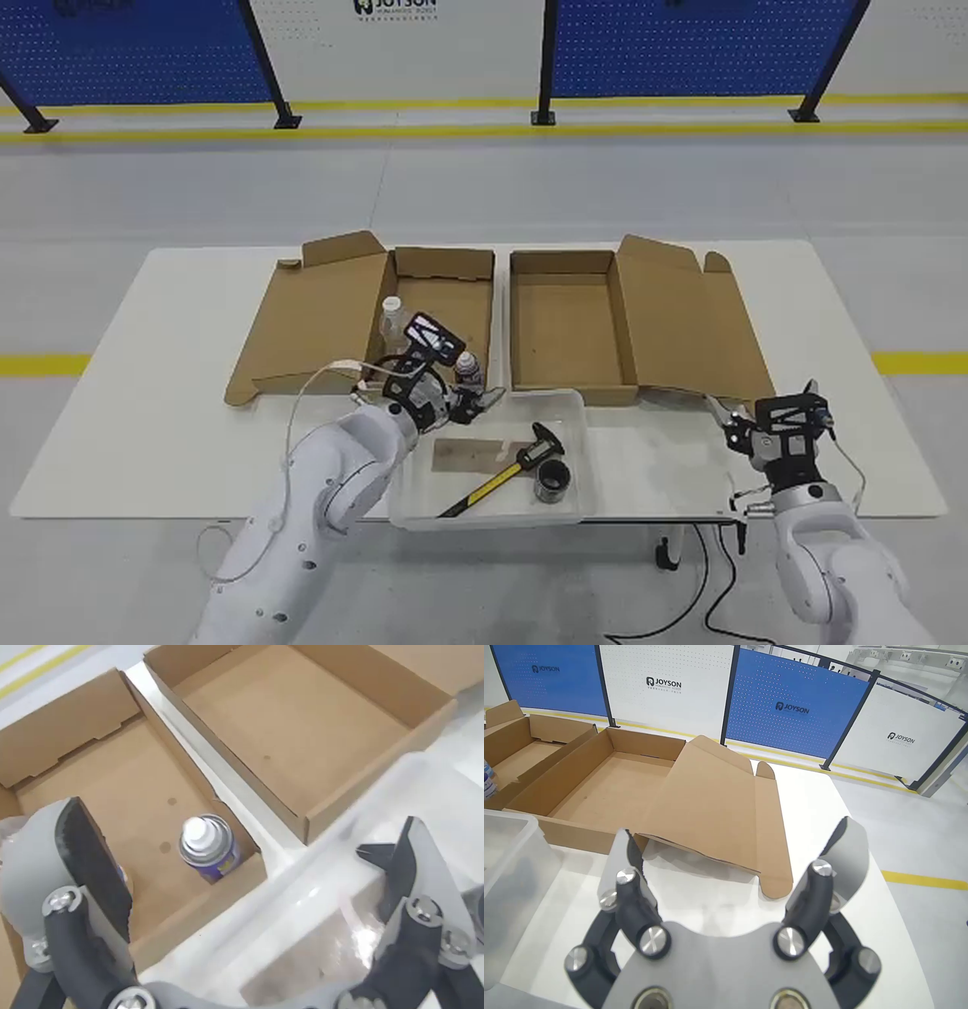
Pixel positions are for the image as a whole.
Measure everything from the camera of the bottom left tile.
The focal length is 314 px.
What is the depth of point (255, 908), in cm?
30.4
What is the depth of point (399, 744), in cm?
29.7
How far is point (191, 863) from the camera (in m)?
0.235
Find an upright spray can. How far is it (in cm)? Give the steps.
Pixel: (208, 844)
Endpoints: (186, 862), (231, 829)
Apparent size = sqrt((231 - 186)^2 + (862 - 829)^2) = 56 px
Actual size ≈ 4.3 cm
Distance = focal length * actual size / apparent size = 314 * 4.3 / 56 = 24.1 cm
